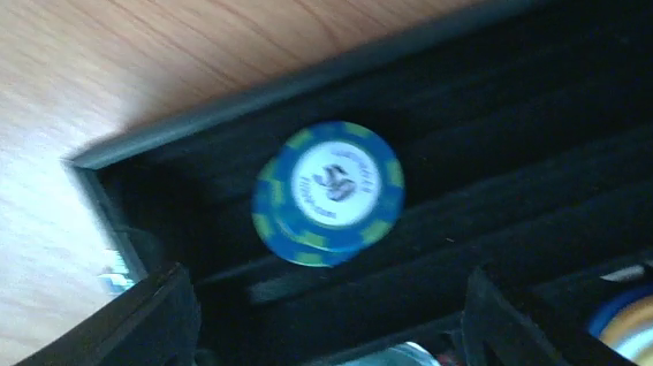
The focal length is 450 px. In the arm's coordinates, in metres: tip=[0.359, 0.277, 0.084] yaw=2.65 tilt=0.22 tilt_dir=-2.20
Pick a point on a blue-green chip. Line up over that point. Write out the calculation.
Blue-green chip: pixel (336, 183)
Where the gripper would land: (324, 208)
Error right in the image ≈ 0.003 m
Error up in the image ≈ 0.006 m
Image right, in the arm's axes = (cos(yaw), sin(yaw)) = (cos(2.65), sin(2.65)) = (-0.882, 0.472)
Image up, in the arm's axes = (-sin(yaw), cos(yaw)) = (-0.472, -0.882)
Move = error right * image right + error up * image up = 0.003 * (-0.882, 0.472) + 0.006 * (-0.472, -0.882) = (-0.005, -0.004) m
Goal = tip + move = (0.359, 0.277) + (-0.005, -0.004) = (0.354, 0.273) m
Distance to move = sqrt((-0.005)^2 + (-0.004)^2) = 0.006 m
Lined up before moving (within 0.02 m)? 0.006 < 0.02, so yes
